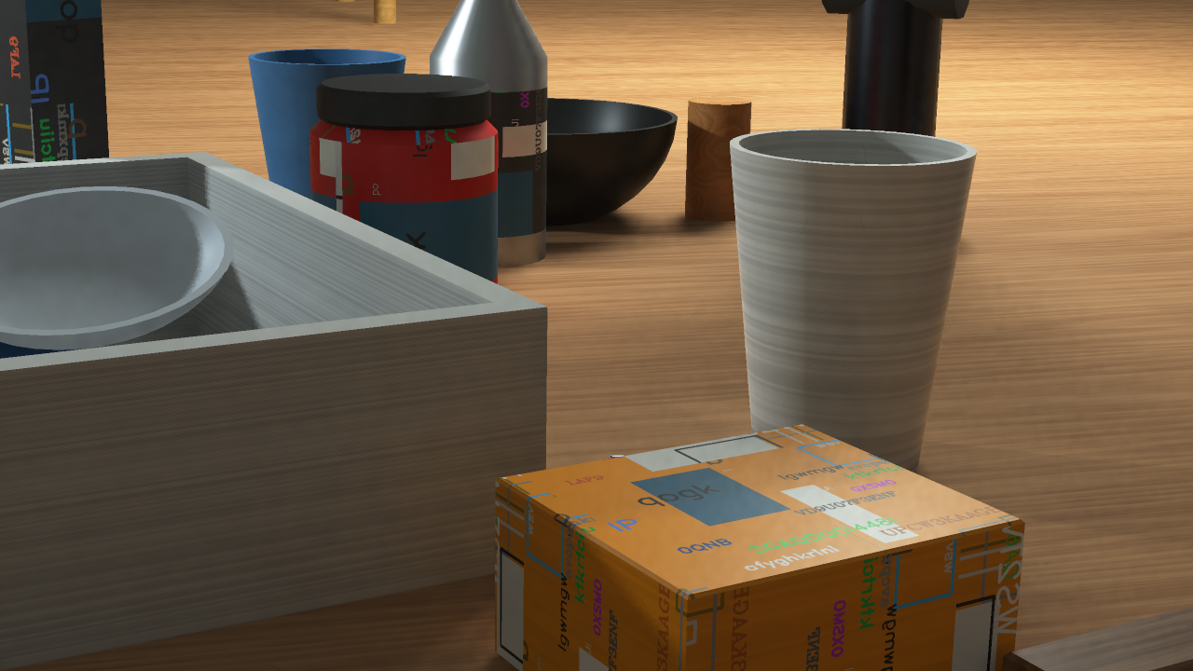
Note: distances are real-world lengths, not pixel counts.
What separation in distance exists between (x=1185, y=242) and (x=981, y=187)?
7.18 inches

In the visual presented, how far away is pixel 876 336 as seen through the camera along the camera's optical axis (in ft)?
1.829

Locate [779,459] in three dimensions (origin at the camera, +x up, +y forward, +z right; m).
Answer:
(-0.032, 0.451, 0.046)

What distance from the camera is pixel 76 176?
70.2cm

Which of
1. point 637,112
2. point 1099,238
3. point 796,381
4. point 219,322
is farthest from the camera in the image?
point 637,112

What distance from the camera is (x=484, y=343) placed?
1.570ft

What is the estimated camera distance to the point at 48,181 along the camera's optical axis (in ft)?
2.288

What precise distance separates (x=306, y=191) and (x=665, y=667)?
610 mm

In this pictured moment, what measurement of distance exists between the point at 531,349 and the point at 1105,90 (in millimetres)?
1288

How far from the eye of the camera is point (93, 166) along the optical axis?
705 mm

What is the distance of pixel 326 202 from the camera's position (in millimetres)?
719

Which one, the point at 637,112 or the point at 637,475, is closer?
the point at 637,475

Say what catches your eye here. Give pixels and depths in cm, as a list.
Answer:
- box (751, 563): 38.3 cm
- cup (847, 278): 55.0 cm

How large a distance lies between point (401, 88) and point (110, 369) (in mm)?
308

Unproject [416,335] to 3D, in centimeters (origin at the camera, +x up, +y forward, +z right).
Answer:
(0.0, 46.8, -4.7)

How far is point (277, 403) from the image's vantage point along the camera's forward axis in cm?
45.3

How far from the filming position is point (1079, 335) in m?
0.768
